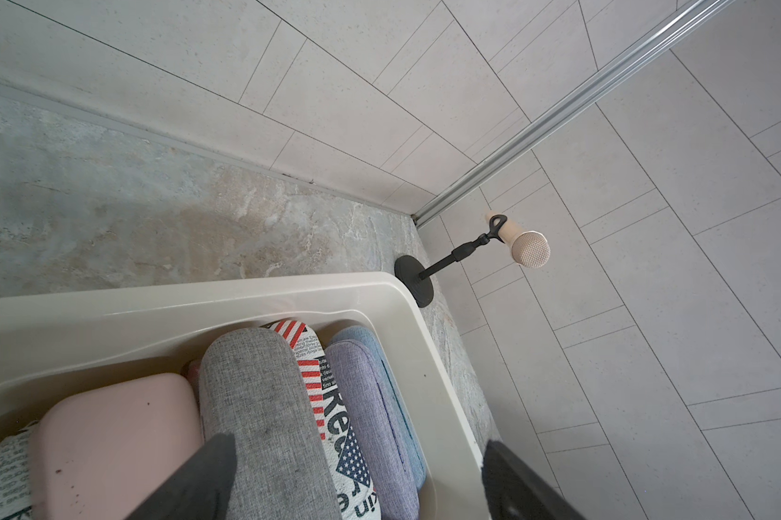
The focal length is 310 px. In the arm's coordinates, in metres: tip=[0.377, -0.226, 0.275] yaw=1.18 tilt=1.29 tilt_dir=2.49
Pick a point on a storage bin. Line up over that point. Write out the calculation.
Storage bin: pixel (15, 353)
Spot straight below the gripper: (139, 513)
Offset right in the image ≈ -0.097 m
Offset up in the image ≈ 0.034 m
Image right, in the arm's axes = (cos(yaw), sin(yaw)) = (cos(1.18), sin(1.18)) = (0.381, 0.925)
Image up, in the arm's axes = (-sin(yaw), cos(yaw)) = (-0.925, 0.381)
Move = offset right · image right + offset up · image up = -0.097 · (0.381, 0.925) + 0.034 · (-0.925, 0.381) = (-0.068, -0.077) m
Goal = tip + move = (0.377, -0.226) + (-0.068, -0.077) = (0.309, -0.303) m
Distance to move = √((-0.068)² + (-0.077)²) = 0.103 m
Lined up before the move (within 0.02 m)? 0.103 ≥ 0.02, so no
